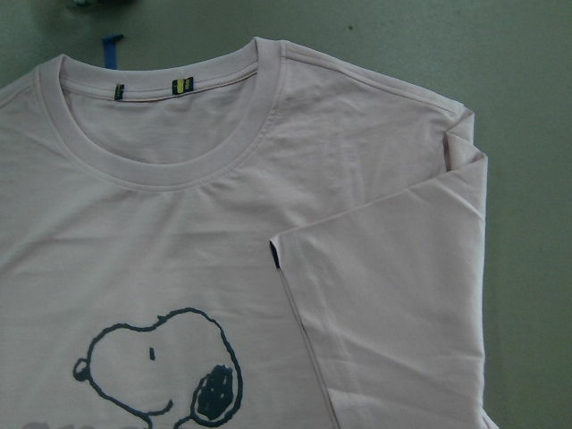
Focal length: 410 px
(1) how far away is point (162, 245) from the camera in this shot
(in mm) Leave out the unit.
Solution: 297
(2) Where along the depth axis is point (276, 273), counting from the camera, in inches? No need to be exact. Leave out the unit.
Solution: 11
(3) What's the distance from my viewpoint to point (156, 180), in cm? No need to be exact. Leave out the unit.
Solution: 30
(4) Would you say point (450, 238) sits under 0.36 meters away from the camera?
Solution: yes
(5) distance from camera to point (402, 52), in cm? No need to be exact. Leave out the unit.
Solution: 29
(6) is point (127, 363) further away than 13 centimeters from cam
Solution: yes
